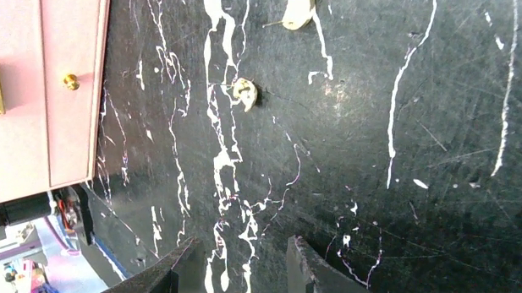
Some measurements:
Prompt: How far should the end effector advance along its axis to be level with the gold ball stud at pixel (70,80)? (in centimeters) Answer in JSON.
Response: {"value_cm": 12.8}

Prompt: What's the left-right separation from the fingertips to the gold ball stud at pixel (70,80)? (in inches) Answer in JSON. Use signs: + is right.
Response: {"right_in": -4.4}

